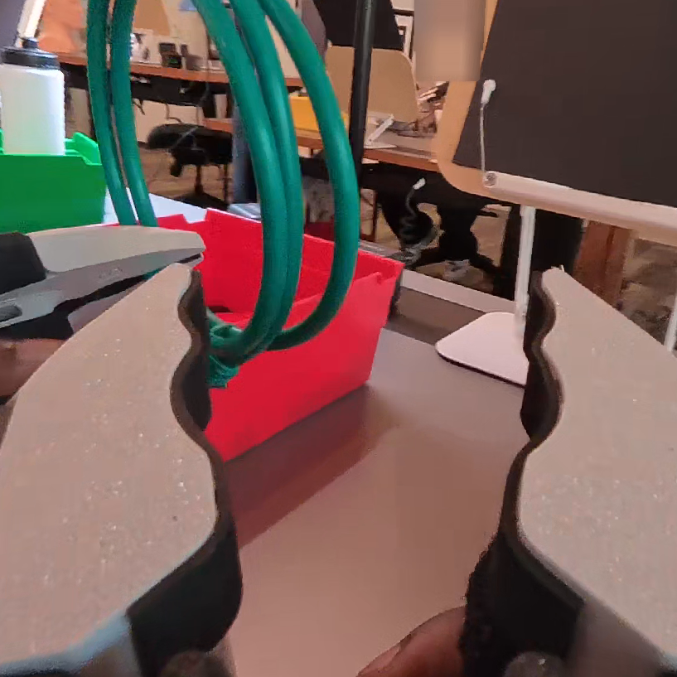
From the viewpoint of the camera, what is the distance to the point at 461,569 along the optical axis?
355 millimetres

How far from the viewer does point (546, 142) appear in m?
0.555

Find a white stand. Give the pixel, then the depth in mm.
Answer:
(611,208), 519 mm

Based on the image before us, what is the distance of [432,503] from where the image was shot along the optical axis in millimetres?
407

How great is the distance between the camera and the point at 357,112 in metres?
1.755

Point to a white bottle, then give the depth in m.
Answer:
[31, 94], 0.817 m

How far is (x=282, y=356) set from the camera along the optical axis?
423 millimetres

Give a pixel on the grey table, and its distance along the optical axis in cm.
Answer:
[374, 508], 39.8 cm

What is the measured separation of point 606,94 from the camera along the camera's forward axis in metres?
0.527

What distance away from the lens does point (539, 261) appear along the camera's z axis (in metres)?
2.236

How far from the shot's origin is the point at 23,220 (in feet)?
2.582

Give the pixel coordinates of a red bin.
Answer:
(312, 345)
